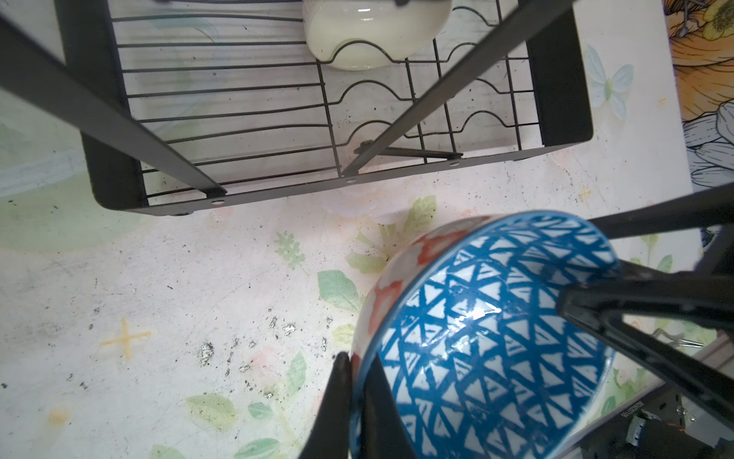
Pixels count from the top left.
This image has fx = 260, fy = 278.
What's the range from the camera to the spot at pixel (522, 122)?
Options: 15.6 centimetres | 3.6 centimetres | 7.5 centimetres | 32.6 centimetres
32.6 centimetres
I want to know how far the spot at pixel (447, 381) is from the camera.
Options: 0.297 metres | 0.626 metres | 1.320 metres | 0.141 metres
0.141 metres
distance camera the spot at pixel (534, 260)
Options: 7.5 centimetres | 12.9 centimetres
12.9 centimetres
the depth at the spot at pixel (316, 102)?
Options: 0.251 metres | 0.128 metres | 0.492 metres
0.251 metres
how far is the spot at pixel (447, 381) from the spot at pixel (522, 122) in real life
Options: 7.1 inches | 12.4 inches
12.4 inches
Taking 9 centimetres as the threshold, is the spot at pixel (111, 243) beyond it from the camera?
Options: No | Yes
Yes
